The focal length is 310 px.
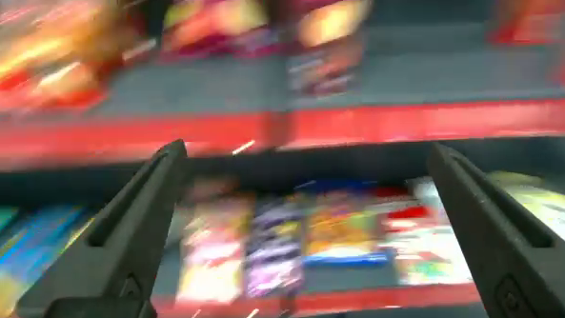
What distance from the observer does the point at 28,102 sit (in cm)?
36.8

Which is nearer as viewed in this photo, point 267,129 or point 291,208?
point 267,129

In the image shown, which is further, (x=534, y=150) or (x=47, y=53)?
(x=534, y=150)

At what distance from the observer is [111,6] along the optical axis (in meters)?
0.434

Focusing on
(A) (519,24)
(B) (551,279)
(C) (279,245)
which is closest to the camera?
(B) (551,279)

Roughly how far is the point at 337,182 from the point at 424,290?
0.302 m

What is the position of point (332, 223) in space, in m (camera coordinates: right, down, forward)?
(0.112, 0.144, 0.677)

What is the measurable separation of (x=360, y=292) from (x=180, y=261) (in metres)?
0.379

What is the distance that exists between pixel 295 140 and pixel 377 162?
49.3 cm

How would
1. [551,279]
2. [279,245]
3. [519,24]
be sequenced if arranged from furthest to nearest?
1. [279,245]
2. [519,24]
3. [551,279]

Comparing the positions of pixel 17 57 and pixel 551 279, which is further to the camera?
pixel 17 57

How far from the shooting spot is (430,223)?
0.656m

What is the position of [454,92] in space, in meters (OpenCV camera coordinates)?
(0.185, -0.070, 0.326)

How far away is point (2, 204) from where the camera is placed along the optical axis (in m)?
0.807

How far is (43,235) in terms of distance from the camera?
0.706 m

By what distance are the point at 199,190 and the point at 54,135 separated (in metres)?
0.459

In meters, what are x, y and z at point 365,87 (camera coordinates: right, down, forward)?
(0.096, -0.082, 0.352)

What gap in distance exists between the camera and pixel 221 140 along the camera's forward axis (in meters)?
0.344

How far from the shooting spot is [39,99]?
0.367m

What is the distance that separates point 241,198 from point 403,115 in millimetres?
517

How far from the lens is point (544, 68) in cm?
37.3

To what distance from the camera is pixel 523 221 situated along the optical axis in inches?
3.21

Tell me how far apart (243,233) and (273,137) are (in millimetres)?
384
